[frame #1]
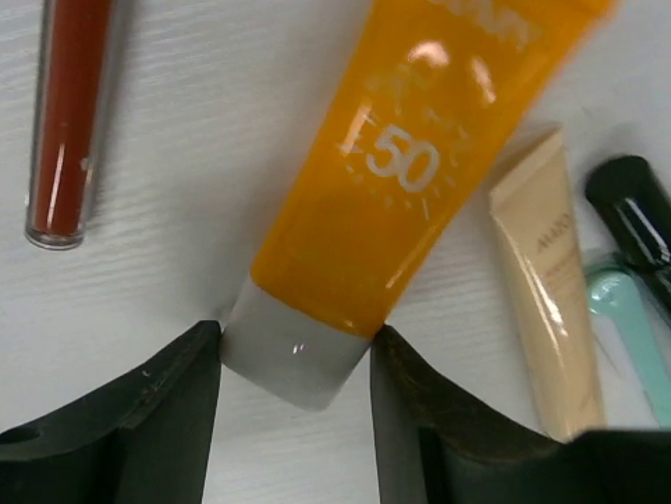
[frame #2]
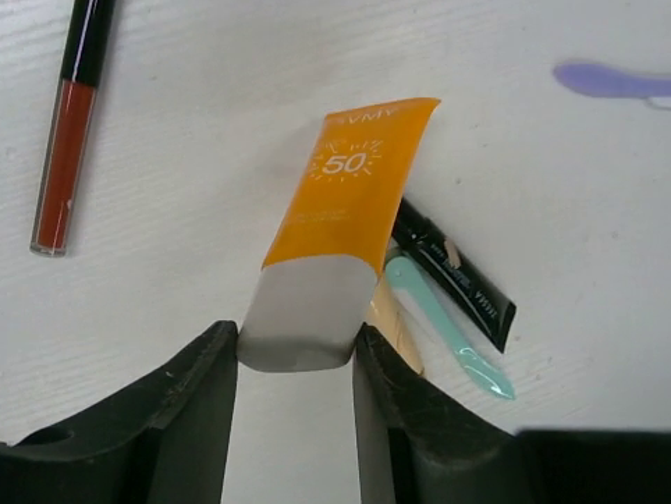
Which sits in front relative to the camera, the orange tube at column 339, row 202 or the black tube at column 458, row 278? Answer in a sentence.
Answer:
Of the orange tube at column 339, row 202 and the black tube at column 458, row 278, nearest the camera position is the orange tube.
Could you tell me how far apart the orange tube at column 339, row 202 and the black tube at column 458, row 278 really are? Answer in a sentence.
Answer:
The distance separating the orange tube at column 339, row 202 and the black tube at column 458, row 278 is roughly 10.3 cm.
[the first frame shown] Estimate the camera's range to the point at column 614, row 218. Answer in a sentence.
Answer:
Along the camera's viewing axis, the point at column 614, row 218 is 13.5 cm out.
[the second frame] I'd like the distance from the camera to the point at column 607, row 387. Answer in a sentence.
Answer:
The distance between the lens and the point at column 607, row 387 is 30.1 cm.
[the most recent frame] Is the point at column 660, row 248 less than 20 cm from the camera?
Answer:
No
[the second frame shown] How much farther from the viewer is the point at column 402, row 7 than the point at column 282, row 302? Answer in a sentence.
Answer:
Subtracting the depth of the point at column 282, row 302 from that of the point at column 402, row 7 gives 9.1 cm.
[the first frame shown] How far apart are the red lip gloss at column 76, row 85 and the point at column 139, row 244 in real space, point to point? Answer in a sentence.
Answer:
A straight line from the red lip gloss at column 76, row 85 to the point at column 139, row 244 would be 4.2 cm long.
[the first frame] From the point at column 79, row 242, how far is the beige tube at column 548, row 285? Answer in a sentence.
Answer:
The distance from the point at column 79, row 242 to the beige tube at column 548, row 285 is 11.6 cm.
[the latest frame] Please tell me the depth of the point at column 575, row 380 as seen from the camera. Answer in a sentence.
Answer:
The point at column 575, row 380 has a depth from the camera of 29.4 cm.
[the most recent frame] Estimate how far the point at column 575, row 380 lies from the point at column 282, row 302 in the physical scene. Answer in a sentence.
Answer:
From the point at column 282, row 302 to the point at column 575, row 380 it is 22.0 cm.
